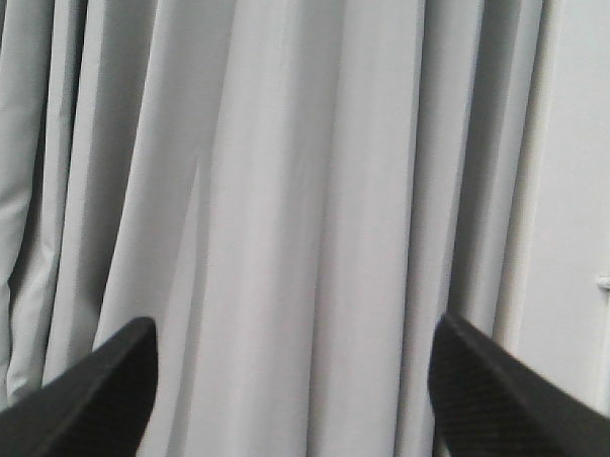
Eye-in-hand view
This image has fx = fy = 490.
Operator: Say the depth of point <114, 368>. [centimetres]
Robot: 8.8 centimetres.
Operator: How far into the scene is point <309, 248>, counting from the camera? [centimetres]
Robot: 64.6 centimetres from the camera.
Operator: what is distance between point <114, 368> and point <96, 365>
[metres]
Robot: 0.005 metres
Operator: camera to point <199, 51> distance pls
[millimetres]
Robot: I'd say 644 millimetres.
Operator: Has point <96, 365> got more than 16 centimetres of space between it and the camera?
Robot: no
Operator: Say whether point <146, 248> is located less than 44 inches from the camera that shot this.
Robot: yes
